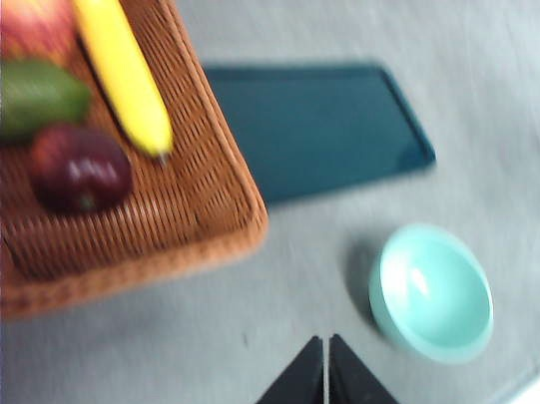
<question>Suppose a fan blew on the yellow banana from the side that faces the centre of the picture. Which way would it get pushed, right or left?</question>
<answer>left</answer>
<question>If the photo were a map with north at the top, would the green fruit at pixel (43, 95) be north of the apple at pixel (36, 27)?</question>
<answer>no</answer>
